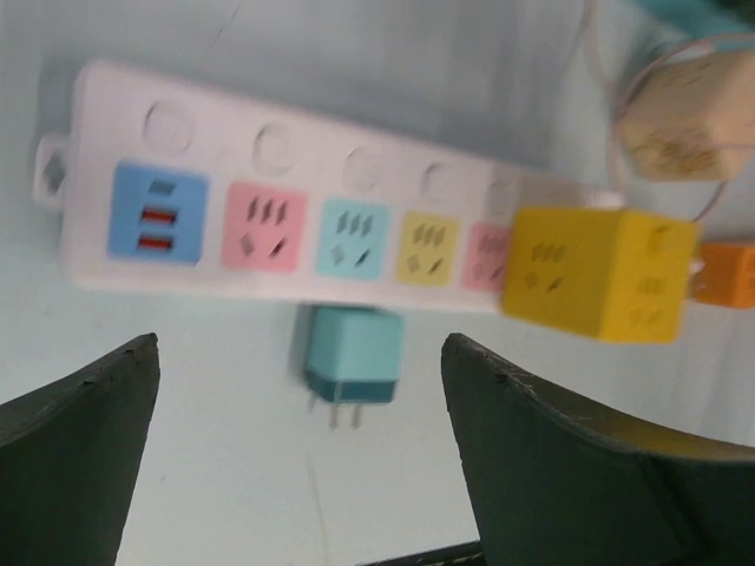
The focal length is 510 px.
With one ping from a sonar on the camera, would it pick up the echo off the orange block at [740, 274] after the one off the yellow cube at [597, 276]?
yes

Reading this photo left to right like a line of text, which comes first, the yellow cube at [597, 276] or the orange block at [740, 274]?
the yellow cube

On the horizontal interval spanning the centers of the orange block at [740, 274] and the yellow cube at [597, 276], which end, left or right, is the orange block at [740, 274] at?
right

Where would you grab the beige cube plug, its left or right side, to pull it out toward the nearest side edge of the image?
right

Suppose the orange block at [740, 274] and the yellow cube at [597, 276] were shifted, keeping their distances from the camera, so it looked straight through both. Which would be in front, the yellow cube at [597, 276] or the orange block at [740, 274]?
the yellow cube

